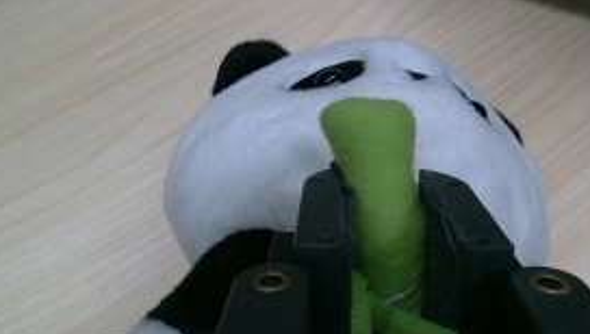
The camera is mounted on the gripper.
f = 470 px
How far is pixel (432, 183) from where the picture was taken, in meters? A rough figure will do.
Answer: It's about 0.10 meters away.
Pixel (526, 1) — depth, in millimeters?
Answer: Roughly 293 millimeters.
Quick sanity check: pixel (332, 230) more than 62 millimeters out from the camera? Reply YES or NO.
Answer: YES
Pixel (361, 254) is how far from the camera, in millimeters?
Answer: It's about 96 millimeters away.
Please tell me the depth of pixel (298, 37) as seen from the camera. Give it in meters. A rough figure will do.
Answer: About 0.29 meters from the camera.
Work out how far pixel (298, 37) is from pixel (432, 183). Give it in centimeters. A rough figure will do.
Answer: 21 centimeters or so.
